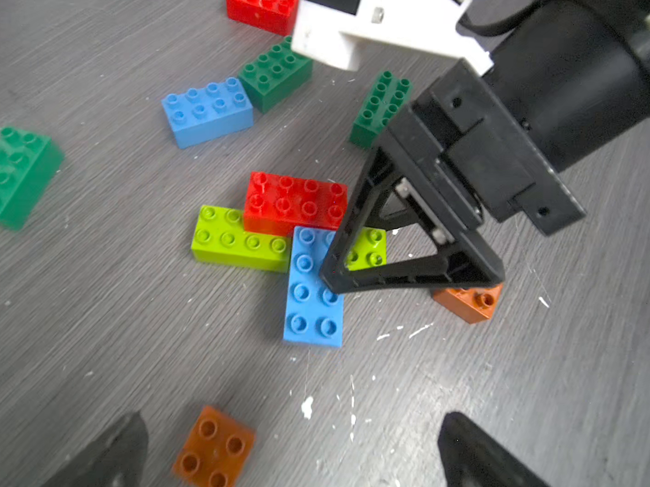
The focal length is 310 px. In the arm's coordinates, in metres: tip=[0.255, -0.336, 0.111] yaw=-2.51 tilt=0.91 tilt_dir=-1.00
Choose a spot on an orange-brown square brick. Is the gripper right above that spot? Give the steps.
Orange-brown square brick: pixel (215, 453)
Going straight down, the gripper lands at: (274, 422)
Offset right in the image ≈ -0.031 m
Offset up in the image ≈ -0.013 m
Image right, in the arm's axes = (cos(yaw), sin(yaw)) = (cos(-2.51), sin(-2.51)) = (-0.807, -0.590)
Image up, in the arm's axes = (-sin(yaw), cos(yaw)) = (0.590, -0.807)
Move = offset right × image right + offset up × image up = -0.031 × (-0.807, -0.590) + (-0.013) × (0.590, -0.807) = (0.017, 0.029) m
New position = tip + move = (0.255, -0.336) + (0.017, 0.029) = (0.272, -0.307) m
Distance to move = √(0.017² + 0.029²) = 0.034 m
Lined up (within 0.02 m)? 0.034 ≥ 0.02, so no
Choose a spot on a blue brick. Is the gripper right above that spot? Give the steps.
Blue brick: pixel (312, 289)
Going straight down, the gripper lands at: (274, 422)
Offset right in the image ≈ 0.019 m
Offset up in the image ≈ 0.064 m
Image right, in the arm's axes = (cos(yaw), sin(yaw)) = (cos(-2.51), sin(-2.51)) = (-0.807, -0.590)
Image up, in the arm's axes = (-sin(yaw), cos(yaw)) = (0.590, -0.807)
Move = offset right × image right + offset up × image up = 0.019 × (-0.807, -0.590) + 0.064 × (0.590, -0.807) = (0.022, -0.063) m
New position = tip + move = (0.255, -0.336) + (0.022, -0.063) = (0.277, -0.399) m
Distance to move = √(0.022² + (-0.063)²) = 0.067 m
Lined up (within 0.02 m)? 0.067 ≥ 0.02, so no
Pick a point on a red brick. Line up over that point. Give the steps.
Red brick: pixel (294, 202)
Going straight down, the gripper lands at: (274, 422)
Offset right in the image ≈ 0.008 m
Offset up in the image ≈ 0.116 m
Image right, in the arm's axes = (cos(yaw), sin(yaw)) = (cos(-2.51), sin(-2.51)) = (-0.807, -0.590)
Image up, in the arm's axes = (-sin(yaw), cos(yaw)) = (0.590, -0.807)
Move = offset right × image right + offset up × image up = 0.008 × (-0.807, -0.590) + 0.116 × (0.590, -0.807) = (0.062, -0.098) m
New position = tip + move = (0.255, -0.336) + (0.062, -0.098) = (0.317, -0.434) m
Distance to move = √(0.062² + (-0.098)²) = 0.116 m
Lined up already (within 0.02 m)? 0.116 ≥ 0.02, so no
